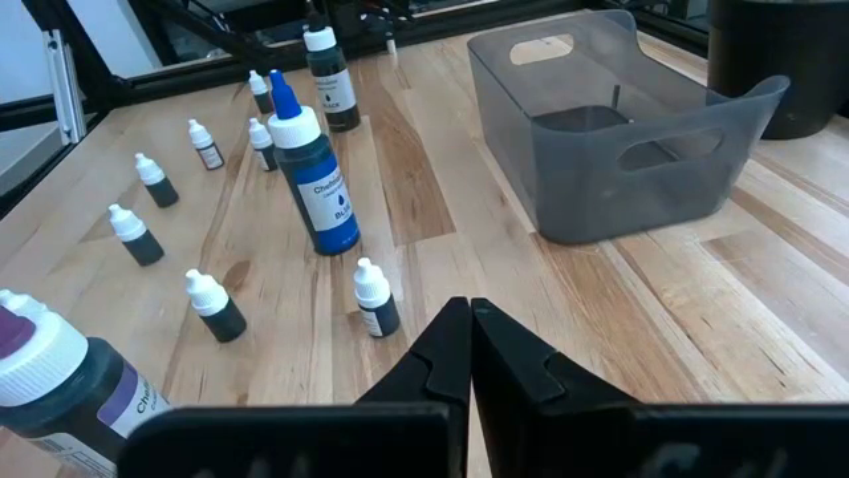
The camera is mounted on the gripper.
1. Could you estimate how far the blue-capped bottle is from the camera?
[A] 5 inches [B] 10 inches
[B] 10 inches
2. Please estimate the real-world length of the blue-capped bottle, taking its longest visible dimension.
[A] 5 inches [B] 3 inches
[A] 5 inches
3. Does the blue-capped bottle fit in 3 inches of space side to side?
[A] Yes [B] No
[A] Yes
